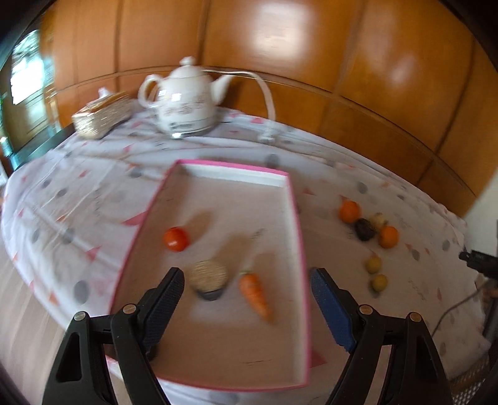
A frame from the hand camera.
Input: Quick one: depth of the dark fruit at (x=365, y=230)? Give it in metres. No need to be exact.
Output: 0.28
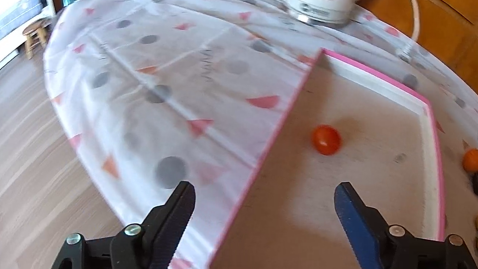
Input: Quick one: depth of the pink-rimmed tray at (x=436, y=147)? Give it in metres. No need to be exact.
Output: 0.22
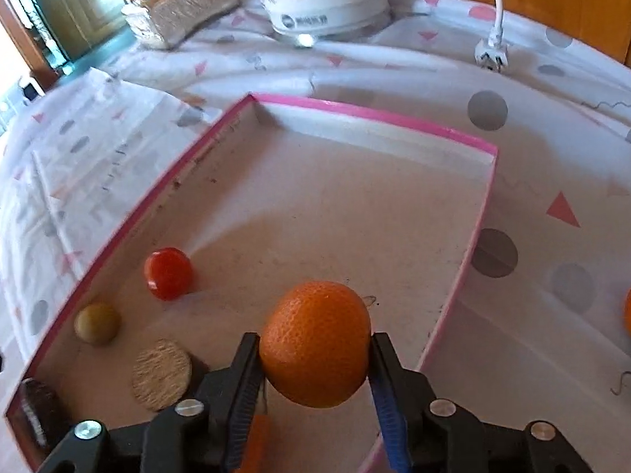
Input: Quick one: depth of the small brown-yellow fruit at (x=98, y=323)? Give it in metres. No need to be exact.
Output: 0.17
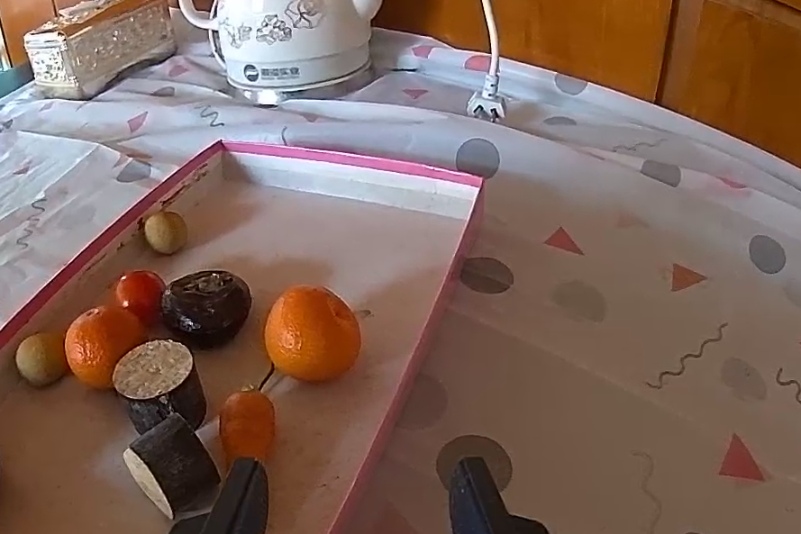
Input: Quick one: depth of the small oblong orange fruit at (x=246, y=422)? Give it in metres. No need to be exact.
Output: 0.21
